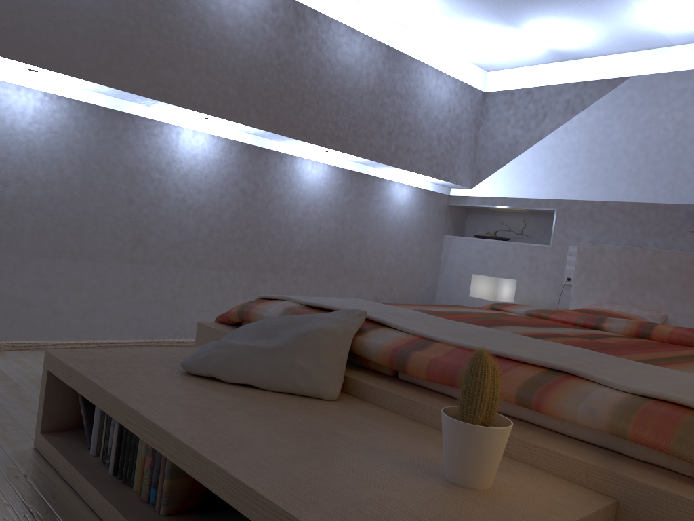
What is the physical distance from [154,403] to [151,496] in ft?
0.74

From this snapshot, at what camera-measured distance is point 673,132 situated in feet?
13.3

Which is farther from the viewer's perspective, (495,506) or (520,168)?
(520,168)

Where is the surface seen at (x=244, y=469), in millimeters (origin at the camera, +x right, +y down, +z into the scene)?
(-192, 391, 1124)

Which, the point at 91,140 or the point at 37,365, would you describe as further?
the point at 91,140

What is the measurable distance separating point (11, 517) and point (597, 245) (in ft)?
12.7

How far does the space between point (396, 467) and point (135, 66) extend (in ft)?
8.56

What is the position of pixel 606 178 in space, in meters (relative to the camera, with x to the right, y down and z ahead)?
(1.88, -0.60, 4.35)

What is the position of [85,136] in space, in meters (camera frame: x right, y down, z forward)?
(-1.37, -0.65, 3.16)

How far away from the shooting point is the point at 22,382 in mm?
2520

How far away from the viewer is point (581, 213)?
14.6ft

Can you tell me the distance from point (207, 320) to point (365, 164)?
5.52 ft

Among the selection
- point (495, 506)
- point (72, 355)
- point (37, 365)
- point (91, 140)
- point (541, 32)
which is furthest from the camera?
point (541, 32)

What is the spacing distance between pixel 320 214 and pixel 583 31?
7.13 ft

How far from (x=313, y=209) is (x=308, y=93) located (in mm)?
830

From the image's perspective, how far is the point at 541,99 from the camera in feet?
15.6

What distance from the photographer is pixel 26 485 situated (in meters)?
1.60

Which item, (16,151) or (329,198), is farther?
(329,198)

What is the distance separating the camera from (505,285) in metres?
4.39

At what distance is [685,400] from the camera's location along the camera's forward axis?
1338 millimetres

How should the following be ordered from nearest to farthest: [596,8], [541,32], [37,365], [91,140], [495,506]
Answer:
1. [495,506]
2. [37,365]
3. [91,140]
4. [596,8]
5. [541,32]

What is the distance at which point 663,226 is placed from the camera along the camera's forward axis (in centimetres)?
405

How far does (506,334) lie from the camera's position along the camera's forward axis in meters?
2.12
